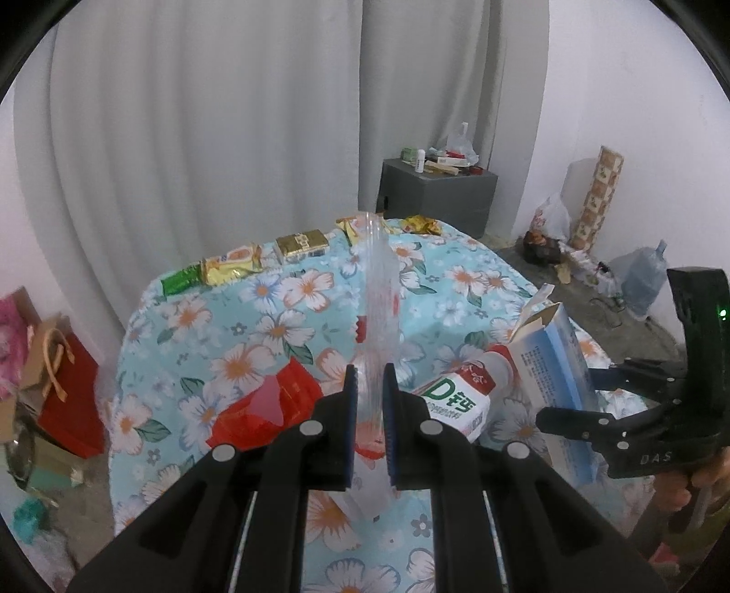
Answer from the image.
Compare the point at (319, 450) with the point at (293, 98): which one is closer to the camera?
Answer:
point at (319, 450)
What's the depth to the point at (172, 110), in cm? Round it.
Answer:
60
What's the distance from my viewpoint to the point at (419, 137), in cm? Round it.
Answer:
126
From the camera's viewpoint, is the point at (289, 237) closer in than the point at (540, 228)? Yes or no?
Answer:
yes
distance camera the point at (159, 193)
Give it in cm. Round it.
Answer:
76
Please give distance of the point at (172, 110) from the point at (419, 137). Give it in cm. Round it.
Answer:
116
If I drew a straight line from the point at (540, 228) to the point at (293, 98), how long would it be, in cm? Round it.
Answer:
151
